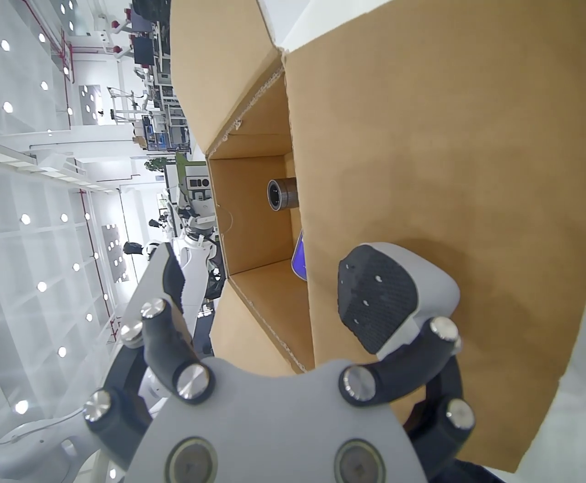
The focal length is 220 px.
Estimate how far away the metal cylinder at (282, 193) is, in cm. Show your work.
Actual span ≈ 4.6 cm
Edge pixels: (281, 179), (284, 209)
Span in the image = √((284 - 281)² + (209 - 179)²) = 30 px
Depth = focal length × actual span / span in the image = 220 × 4.6 / 30 = 33.7 cm
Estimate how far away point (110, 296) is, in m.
5.85
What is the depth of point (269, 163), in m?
0.43
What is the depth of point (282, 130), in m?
0.25
